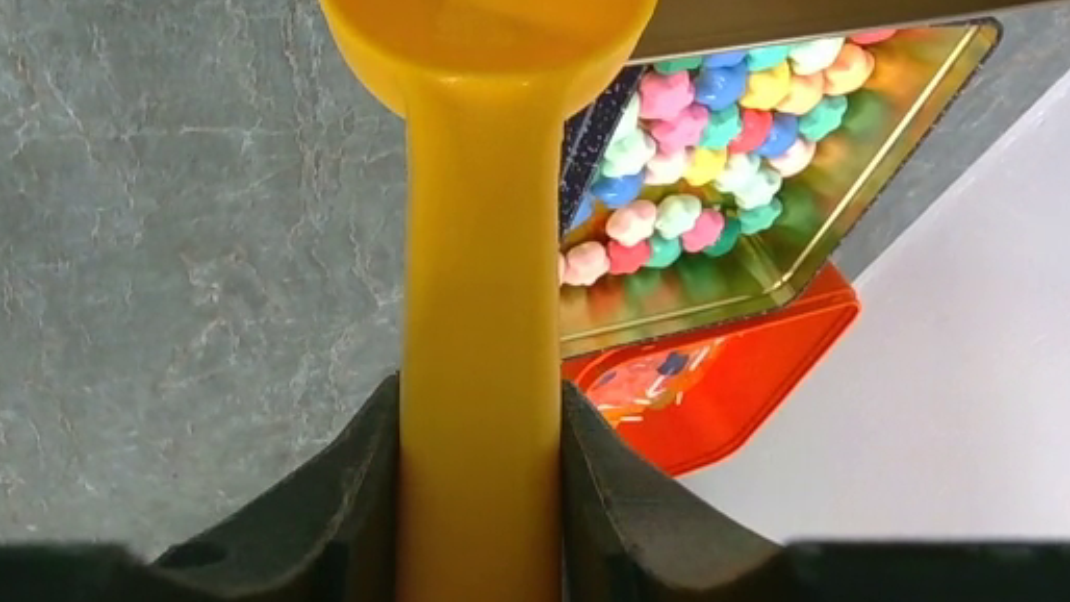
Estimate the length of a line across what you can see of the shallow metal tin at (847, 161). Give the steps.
Real size ≈ 19.5 cm
Opposite edges: (607, 349), (995, 47)
Size in pixels = √((995 - 607)² + (349 - 47)²) = 492 px
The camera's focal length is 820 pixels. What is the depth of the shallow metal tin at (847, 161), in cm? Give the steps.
Depth = focal length · real size / size in pixels = 820 · 19.5 / 492 = 32.5 cm
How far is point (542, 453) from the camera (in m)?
0.11
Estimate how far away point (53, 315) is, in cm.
29.0
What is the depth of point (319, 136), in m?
0.28
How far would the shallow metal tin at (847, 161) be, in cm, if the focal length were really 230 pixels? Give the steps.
Depth = focal length · real size / size in pixels = 230 · 19.5 / 492 = 9.1 cm
